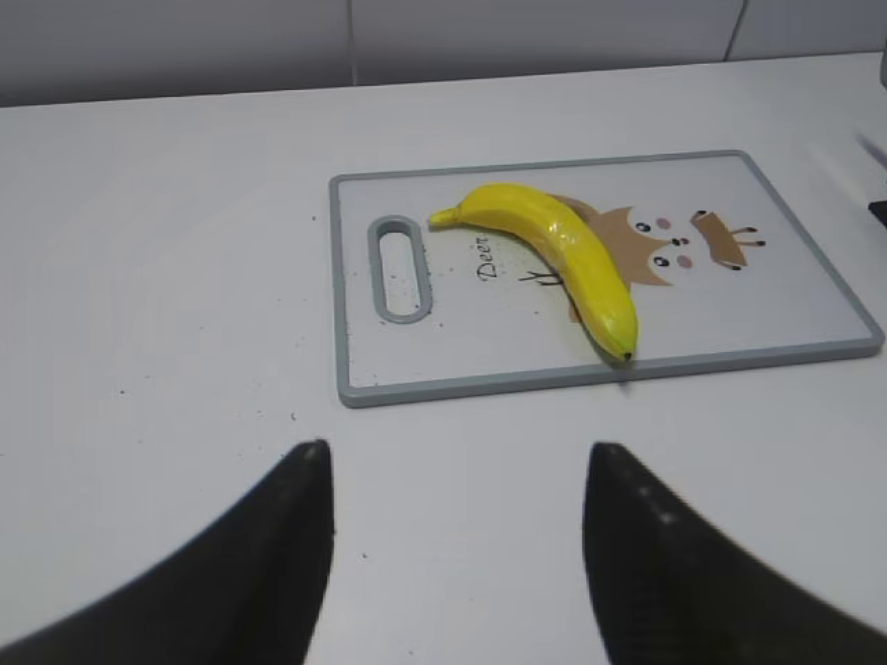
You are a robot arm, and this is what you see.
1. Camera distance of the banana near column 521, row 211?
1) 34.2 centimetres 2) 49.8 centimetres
2
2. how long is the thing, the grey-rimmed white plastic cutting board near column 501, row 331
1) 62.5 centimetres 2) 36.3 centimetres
2
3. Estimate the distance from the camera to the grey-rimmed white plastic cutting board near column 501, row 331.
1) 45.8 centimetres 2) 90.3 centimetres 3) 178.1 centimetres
1
